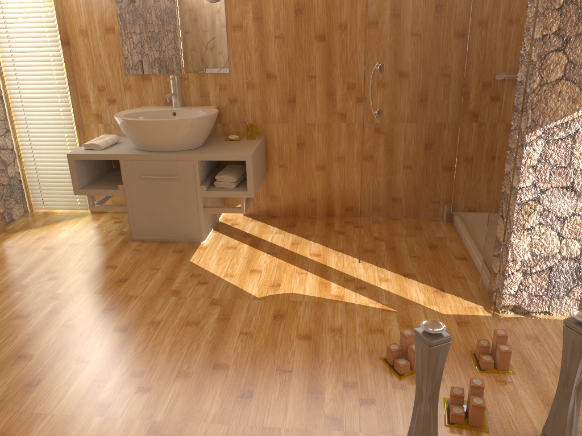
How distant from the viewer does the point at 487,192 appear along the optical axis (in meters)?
3.37

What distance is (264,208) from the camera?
357 centimetres

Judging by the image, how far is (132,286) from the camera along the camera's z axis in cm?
266

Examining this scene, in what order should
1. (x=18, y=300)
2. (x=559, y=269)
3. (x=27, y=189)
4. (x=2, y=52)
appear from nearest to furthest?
(x=559, y=269) < (x=18, y=300) < (x=2, y=52) < (x=27, y=189)

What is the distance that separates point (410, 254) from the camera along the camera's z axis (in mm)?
2942

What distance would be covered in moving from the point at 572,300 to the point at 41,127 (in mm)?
3414

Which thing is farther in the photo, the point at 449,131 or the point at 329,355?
the point at 449,131

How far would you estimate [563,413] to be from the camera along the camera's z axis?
1532 mm

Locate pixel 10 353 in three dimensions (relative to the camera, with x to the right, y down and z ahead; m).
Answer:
(-1.19, 0.57, 2.13)

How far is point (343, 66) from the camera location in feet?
10.4

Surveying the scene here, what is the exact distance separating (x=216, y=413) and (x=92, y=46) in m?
2.57

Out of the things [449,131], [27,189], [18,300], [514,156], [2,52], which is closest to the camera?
[514,156]

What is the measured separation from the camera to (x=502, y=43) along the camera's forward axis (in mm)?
3032

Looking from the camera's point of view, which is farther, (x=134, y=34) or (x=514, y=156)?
(x=134, y=34)

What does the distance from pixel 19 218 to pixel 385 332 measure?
279 cm

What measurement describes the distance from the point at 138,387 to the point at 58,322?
68 cm

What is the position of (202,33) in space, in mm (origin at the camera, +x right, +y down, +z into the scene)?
(-562, -1166, 3185)

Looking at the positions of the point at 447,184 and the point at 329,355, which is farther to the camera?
the point at 447,184

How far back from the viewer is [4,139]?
136 inches

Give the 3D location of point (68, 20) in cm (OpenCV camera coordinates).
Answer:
(-143, -127, 324)

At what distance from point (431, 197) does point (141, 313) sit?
1869 mm

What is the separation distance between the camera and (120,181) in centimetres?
327

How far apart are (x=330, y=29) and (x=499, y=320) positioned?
1.95 m
